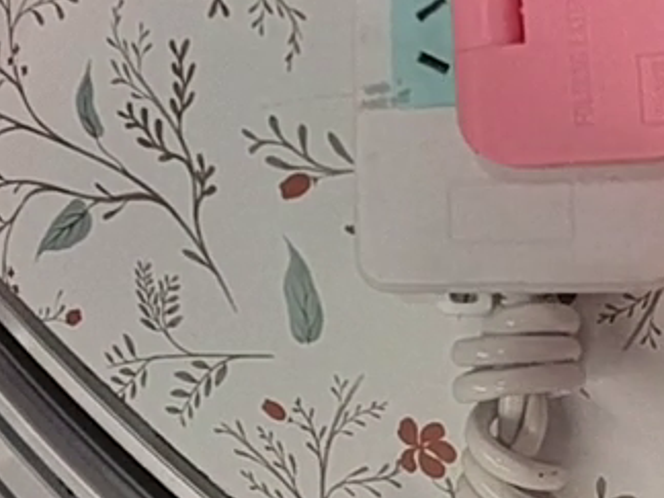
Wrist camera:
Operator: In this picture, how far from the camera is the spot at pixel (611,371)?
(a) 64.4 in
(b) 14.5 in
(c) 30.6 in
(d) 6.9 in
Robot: d
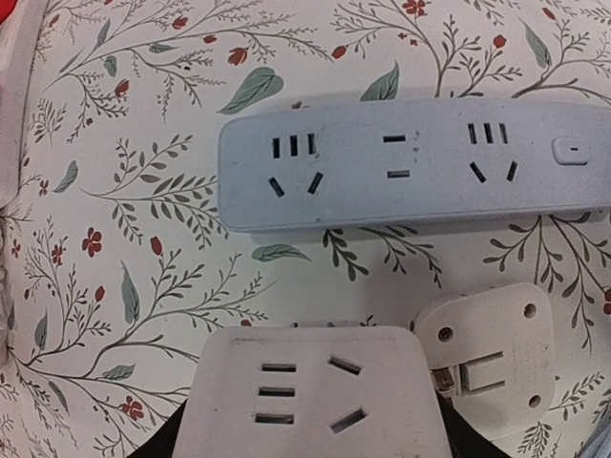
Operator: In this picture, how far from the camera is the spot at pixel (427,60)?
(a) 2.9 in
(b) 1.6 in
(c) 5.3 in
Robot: c
